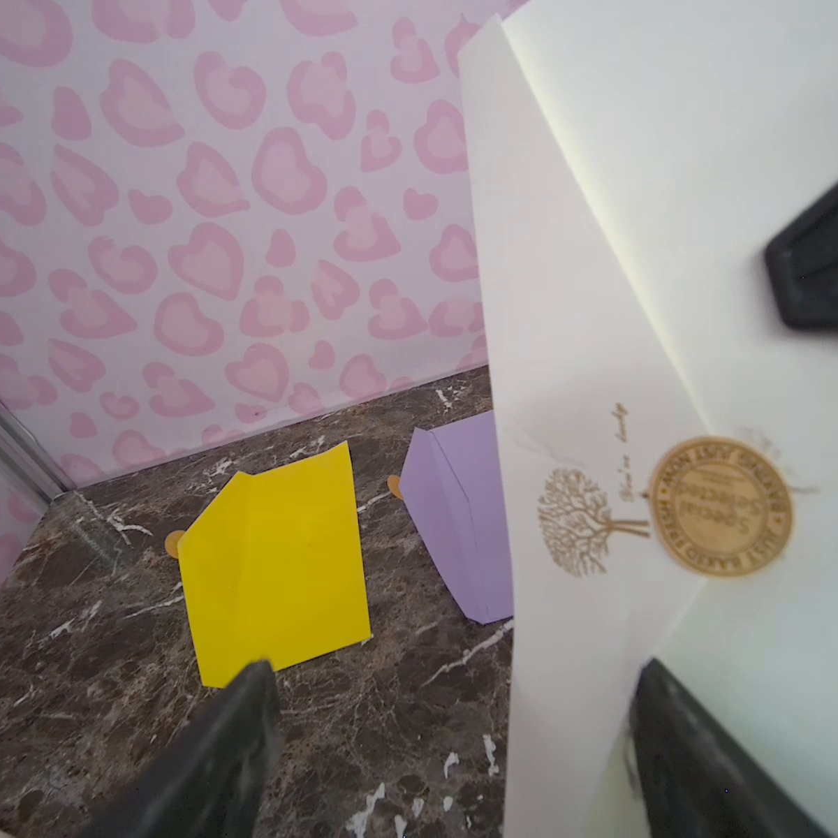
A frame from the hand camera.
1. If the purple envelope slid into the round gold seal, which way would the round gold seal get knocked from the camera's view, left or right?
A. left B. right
B.
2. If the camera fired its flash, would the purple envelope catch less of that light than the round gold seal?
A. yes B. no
A.
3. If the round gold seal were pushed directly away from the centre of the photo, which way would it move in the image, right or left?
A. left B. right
B.
